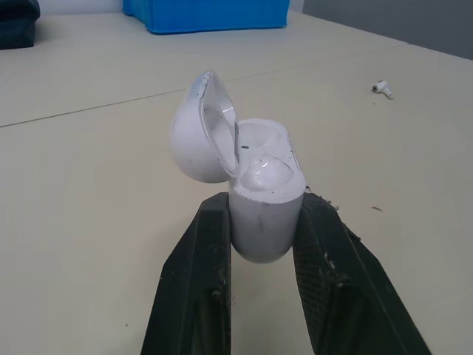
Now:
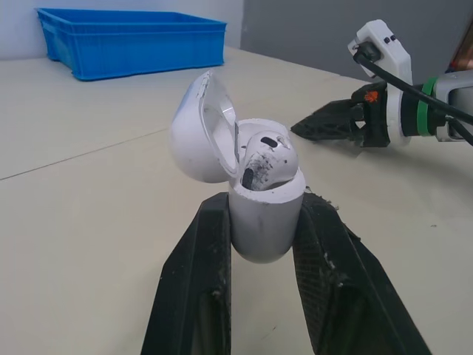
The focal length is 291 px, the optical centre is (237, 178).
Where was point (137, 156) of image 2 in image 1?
hidden
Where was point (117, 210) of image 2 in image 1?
hidden
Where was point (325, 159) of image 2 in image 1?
[382, 121]
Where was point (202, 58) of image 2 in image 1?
[266, 19]
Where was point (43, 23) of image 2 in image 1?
out of view
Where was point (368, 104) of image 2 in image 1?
moved
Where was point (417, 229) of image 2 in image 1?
out of view
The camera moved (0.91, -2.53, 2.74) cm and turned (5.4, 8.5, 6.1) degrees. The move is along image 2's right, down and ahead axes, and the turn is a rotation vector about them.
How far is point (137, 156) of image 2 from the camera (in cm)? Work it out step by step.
Same point in image 1: hidden, so can't triangulate
Depth ≈ 28.7 cm
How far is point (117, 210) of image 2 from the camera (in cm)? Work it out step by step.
Same point in image 1: hidden, so can't triangulate
Depth ≈ 21.6 cm
